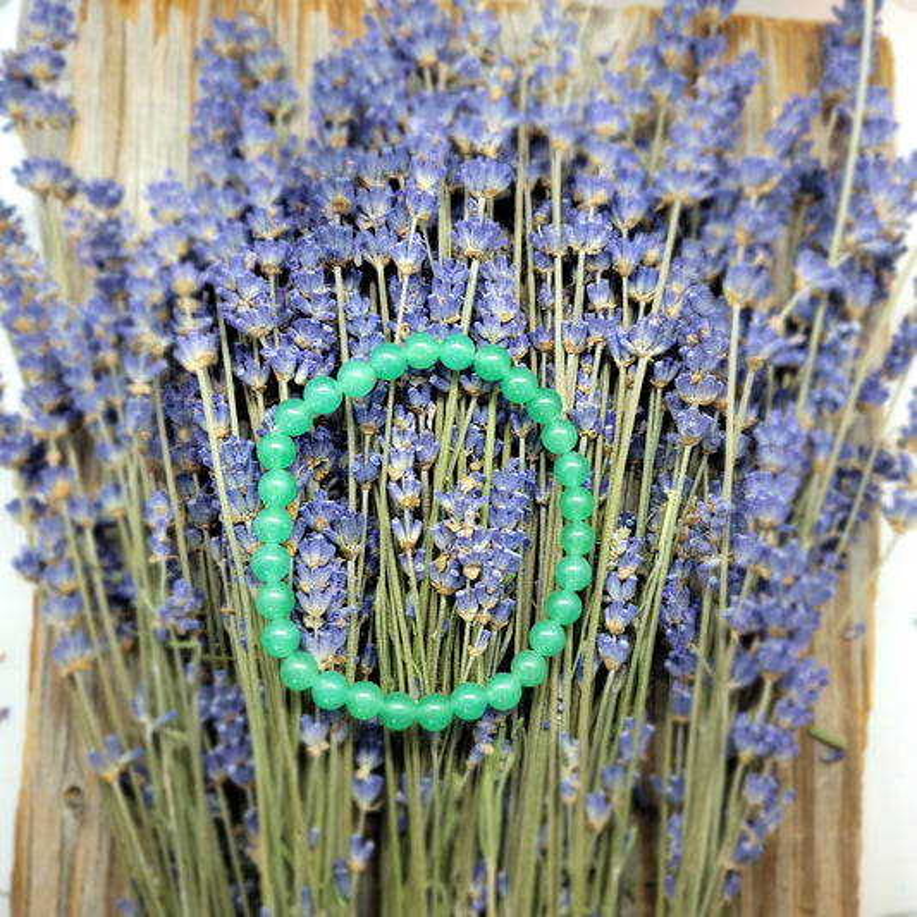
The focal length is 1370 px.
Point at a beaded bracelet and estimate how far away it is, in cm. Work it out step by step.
Location: (283, 529)
Opposite edges: (386, 725), (451, 336)
Size in the image = √((451 − 386)² + (725 − 336)²) = 394 px
True size ≈ 6.7 cm
Depth = focal length × true size ÷ size in the image = 1370 × 6.7 ÷ 394 = 23.3 cm
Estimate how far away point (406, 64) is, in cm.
25.9
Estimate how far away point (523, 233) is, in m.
0.255
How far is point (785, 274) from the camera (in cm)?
26.7
